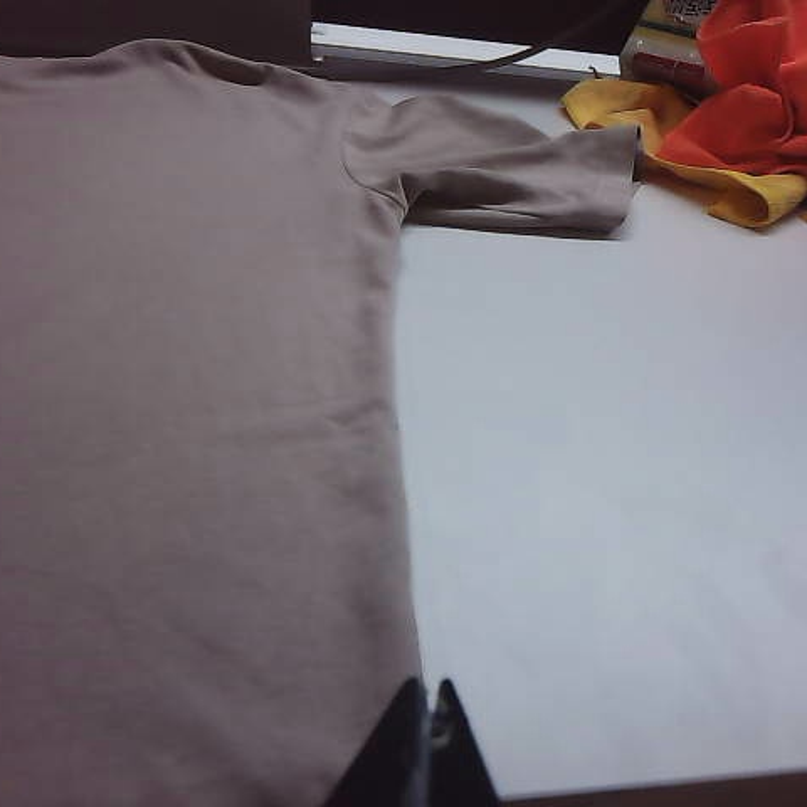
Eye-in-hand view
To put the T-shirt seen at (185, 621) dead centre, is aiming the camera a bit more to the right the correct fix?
no
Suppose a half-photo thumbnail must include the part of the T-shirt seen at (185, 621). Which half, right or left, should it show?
left
